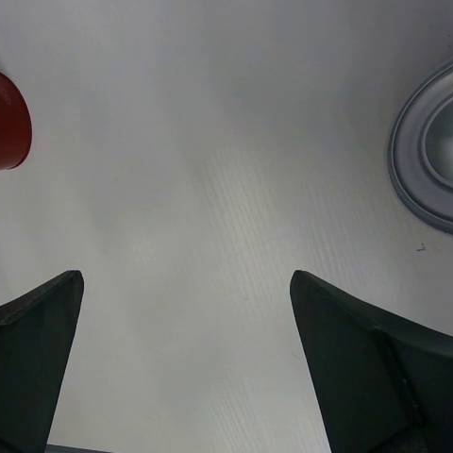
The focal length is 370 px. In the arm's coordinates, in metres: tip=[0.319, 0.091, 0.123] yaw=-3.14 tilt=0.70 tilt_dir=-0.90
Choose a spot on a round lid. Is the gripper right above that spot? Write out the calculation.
Round lid: pixel (447, 150)
Where the gripper would land: (265, 208)
Gap right in the picture: about 0.093 m
Gap up in the picture: about 0.044 m
Picture right, in the arm's axes = (cos(yaw), sin(yaw)) = (cos(-3.14), sin(-3.14)) = (-1.000, -0.002)
Picture up, in the arm's axes = (-sin(yaw), cos(yaw)) = (0.002, -1.000)
Move = gap right * picture right + gap up * picture up = 0.093 * (-1.000, -0.002) + 0.044 * (0.002, -1.000) = (-0.093, -0.044) m
New position = tip + move = (0.319, 0.091) + (-0.093, -0.044) = (0.226, 0.047) m
Distance to move = sqrt((-0.093)^2 + (-0.044)^2) = 0.103 m
Lined up (within 0.02 m)? 0.103 >= 0.02, so no
